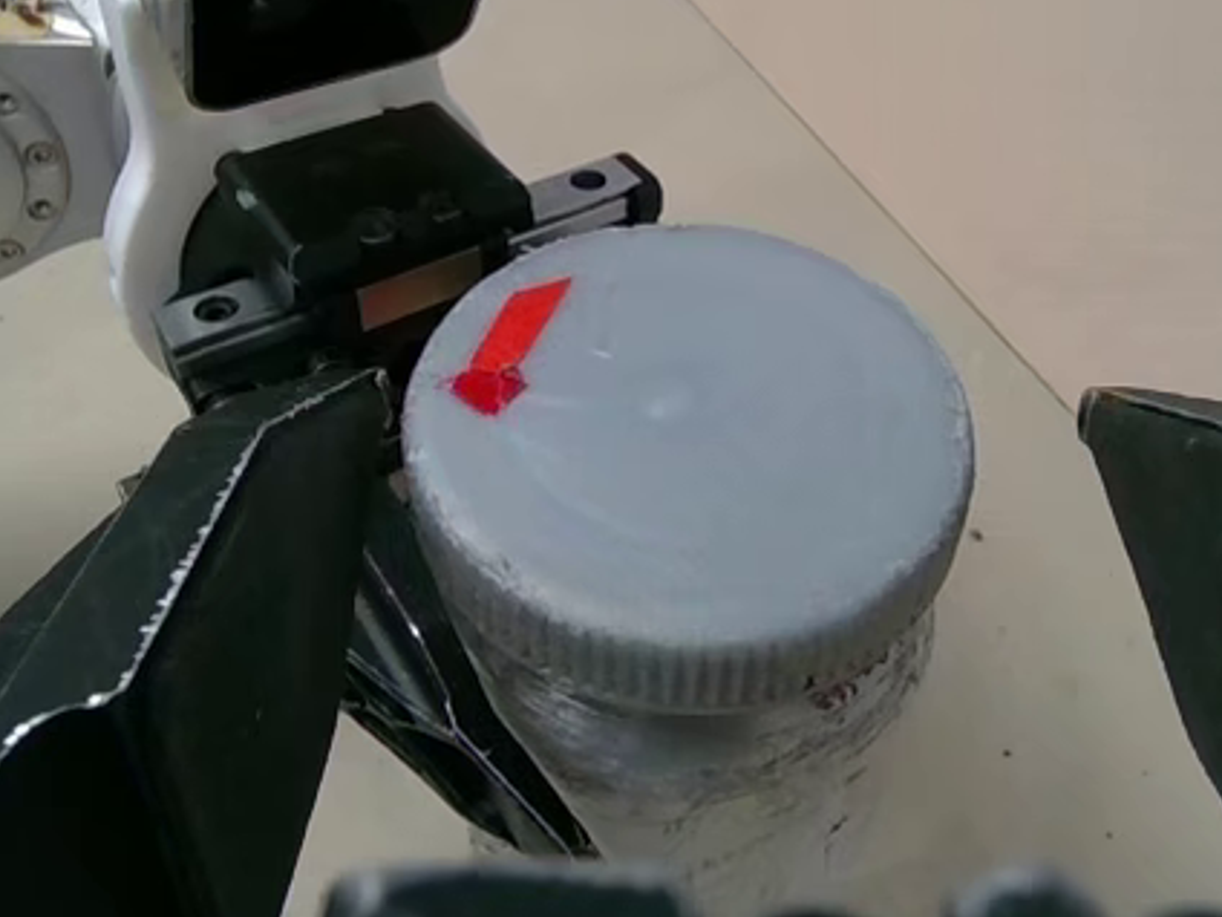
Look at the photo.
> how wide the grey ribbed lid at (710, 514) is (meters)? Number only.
0.046
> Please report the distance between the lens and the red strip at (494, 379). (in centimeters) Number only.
9.8
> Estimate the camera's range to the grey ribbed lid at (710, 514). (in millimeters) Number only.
88
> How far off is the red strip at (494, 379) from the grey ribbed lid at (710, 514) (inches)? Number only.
0.9
